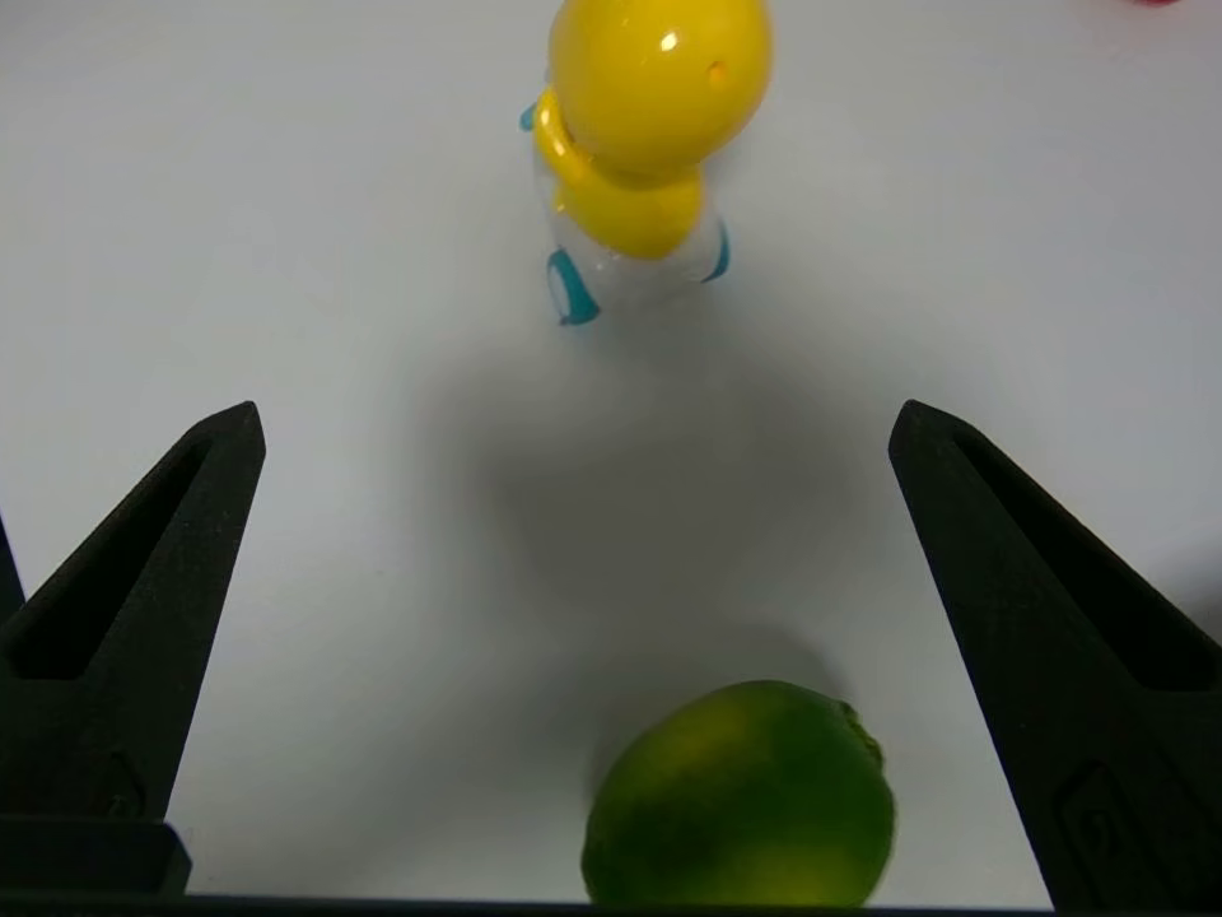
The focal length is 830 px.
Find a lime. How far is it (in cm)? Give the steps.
Position in the image: (742, 806)
Edges: (599, 792), (890, 794)
Size in pixels = sqrt((890 - 599)^2 + (794 - 792)^2) = 291 px
Actual size ≈ 7.6 cm
Distance from the camera = focal length * actual size / size in pixels = 830 * 7.6 / 291 = 21.7 cm
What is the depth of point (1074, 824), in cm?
8.3
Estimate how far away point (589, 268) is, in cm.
25.7
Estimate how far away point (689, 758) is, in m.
0.215
